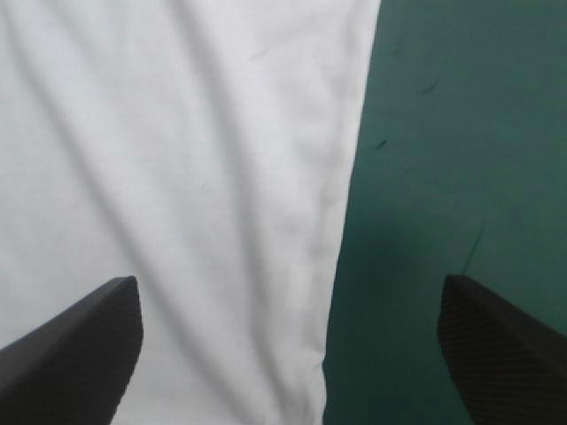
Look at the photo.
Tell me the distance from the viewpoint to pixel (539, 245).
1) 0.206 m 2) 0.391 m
1
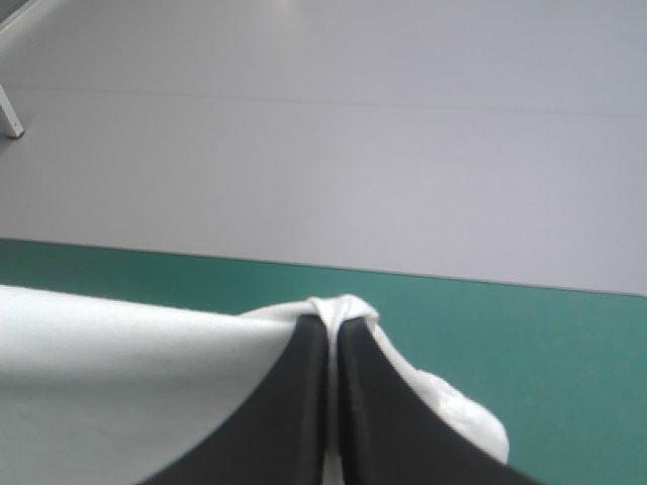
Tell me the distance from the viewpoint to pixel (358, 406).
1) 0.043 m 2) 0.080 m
2
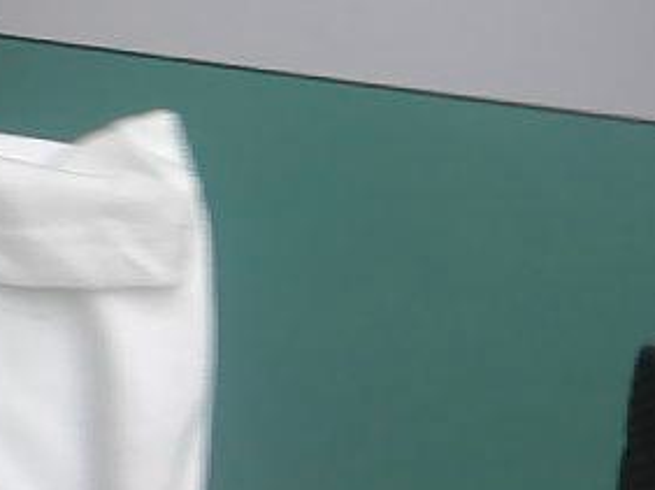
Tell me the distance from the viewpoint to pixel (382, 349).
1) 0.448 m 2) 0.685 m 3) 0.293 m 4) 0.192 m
1
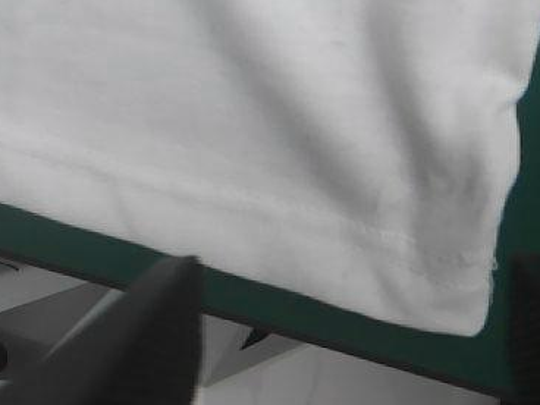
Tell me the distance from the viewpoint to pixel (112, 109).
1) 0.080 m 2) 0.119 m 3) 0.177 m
3
